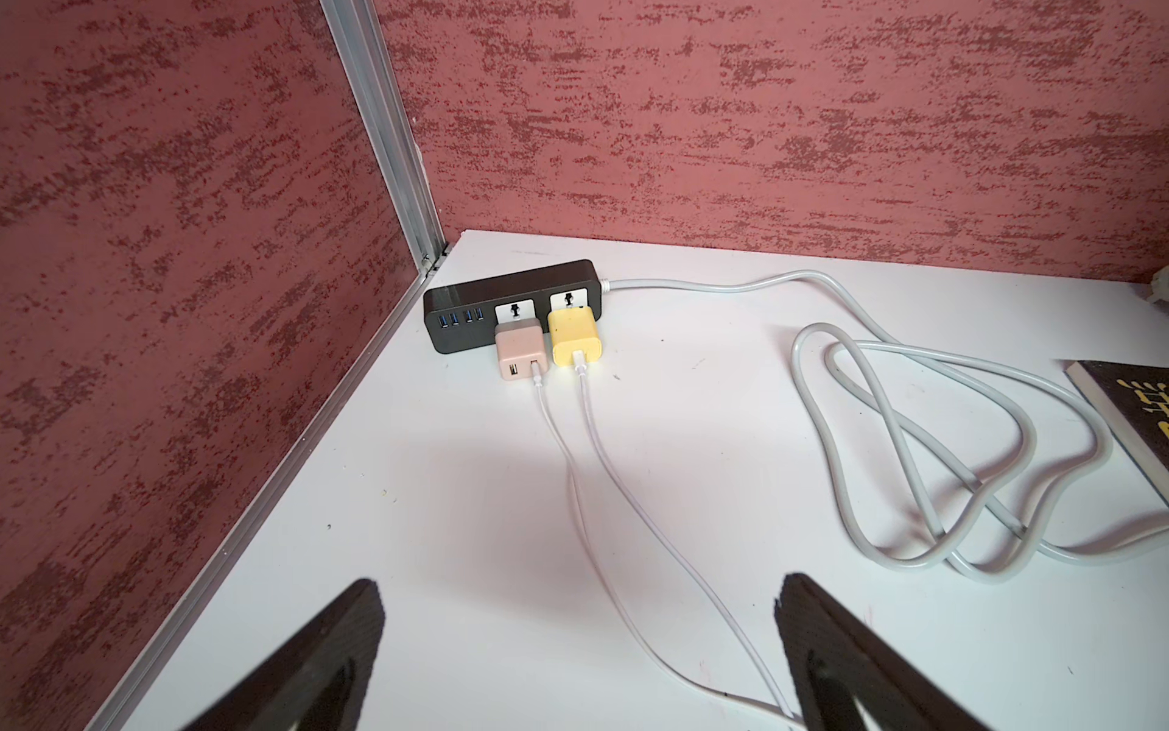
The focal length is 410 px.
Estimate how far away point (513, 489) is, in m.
0.288
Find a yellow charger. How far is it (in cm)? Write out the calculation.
Pixel: (574, 338)
Endpoints: (551, 339), (597, 332)
Apparent size = sqrt((597 - 551)^2 + (339 - 332)^2) = 47 px
True size: about 4.0 cm
Distance from the camera = focal length * true size / apparent size = 410 * 4.0 / 47 = 34.9 cm
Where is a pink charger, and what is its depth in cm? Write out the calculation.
Pixel: (520, 351)
Endpoints: (516, 321), (525, 377)
Apparent size = sqrt((525 - 516)^2 + (377 - 321)^2) = 57 px
True size: about 4.8 cm
Distance from the camera = focal length * true size / apparent size = 410 * 4.8 / 57 = 34.5 cm
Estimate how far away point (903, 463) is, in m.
0.262
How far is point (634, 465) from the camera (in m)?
0.296
